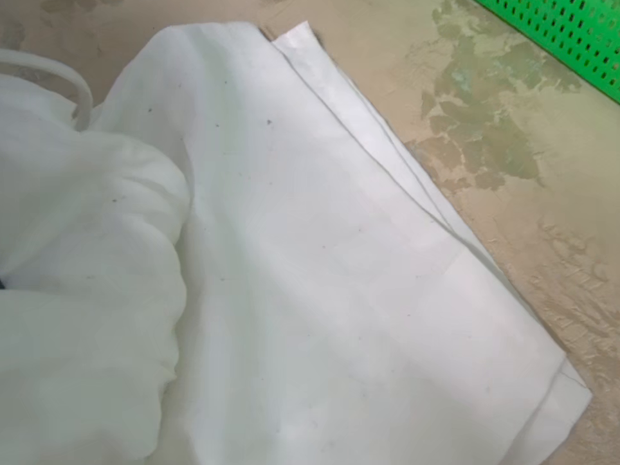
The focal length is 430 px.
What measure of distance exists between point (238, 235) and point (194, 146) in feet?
0.222

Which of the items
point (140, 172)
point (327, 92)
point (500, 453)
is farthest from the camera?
point (327, 92)

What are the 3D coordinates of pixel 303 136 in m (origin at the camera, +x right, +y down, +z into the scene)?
(-0.001, -0.059, 0.302)

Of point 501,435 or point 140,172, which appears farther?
point 140,172

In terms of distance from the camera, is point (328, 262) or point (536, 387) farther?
point (328, 262)

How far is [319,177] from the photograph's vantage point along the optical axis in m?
0.286

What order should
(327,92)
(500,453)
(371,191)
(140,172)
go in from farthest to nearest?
(327,92) > (371,191) > (140,172) > (500,453)

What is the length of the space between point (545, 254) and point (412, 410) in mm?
122

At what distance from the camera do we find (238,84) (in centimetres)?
32.8

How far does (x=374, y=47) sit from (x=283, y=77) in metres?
0.072

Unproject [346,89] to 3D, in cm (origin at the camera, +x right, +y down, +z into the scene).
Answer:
(2.9, -9.3, 31.6)

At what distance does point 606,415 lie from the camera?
0.660 feet

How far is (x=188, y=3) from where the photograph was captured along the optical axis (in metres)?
0.371

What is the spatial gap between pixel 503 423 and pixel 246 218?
0.183 metres

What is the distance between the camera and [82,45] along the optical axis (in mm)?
359

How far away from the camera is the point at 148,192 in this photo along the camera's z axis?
0.808 feet

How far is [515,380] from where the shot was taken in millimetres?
213

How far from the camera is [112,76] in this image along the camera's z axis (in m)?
0.344

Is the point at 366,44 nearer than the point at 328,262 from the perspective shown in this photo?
No

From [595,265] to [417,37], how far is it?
206 mm

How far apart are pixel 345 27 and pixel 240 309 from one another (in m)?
0.219

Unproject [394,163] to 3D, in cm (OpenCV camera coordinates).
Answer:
(5.8, -4.2, 28.5)

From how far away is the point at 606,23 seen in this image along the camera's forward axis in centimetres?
24.6
